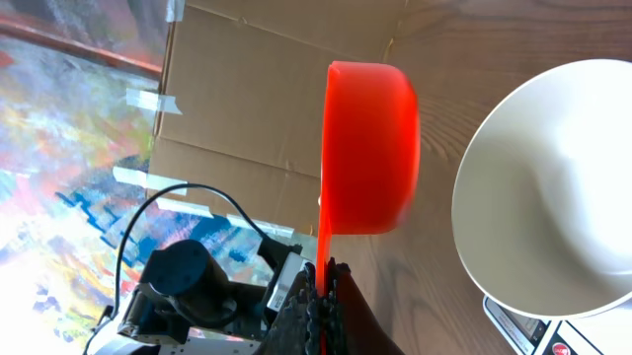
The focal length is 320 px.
- pixel <588, 227> depth (from camera) (mm): 236
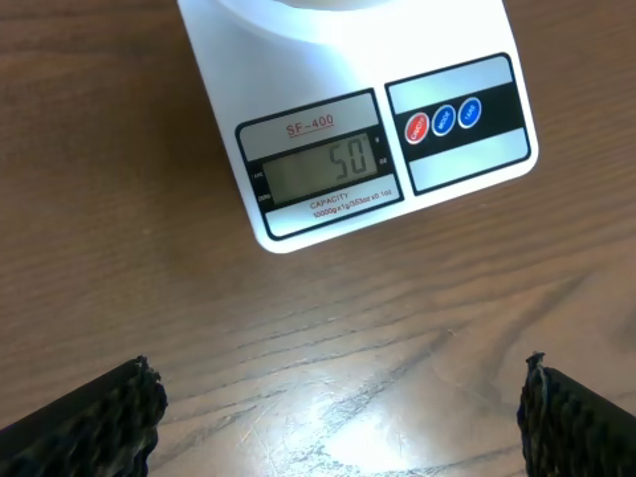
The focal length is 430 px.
- pixel <220, 196> depth (from camera) (mm): 214
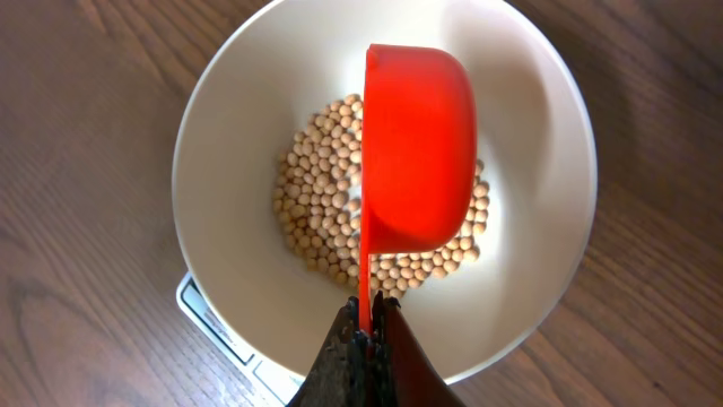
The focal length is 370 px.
- pixel <235, 150> depth (from camera) (mm): 184
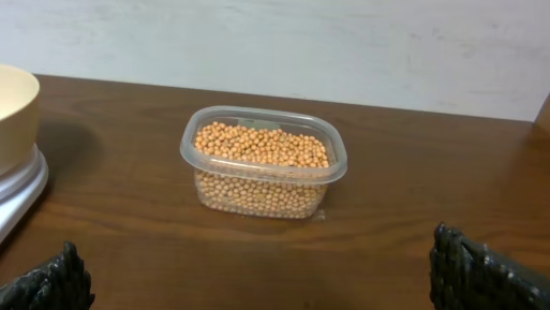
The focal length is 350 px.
- pixel <406, 80> depth (from camera) (mm): 618
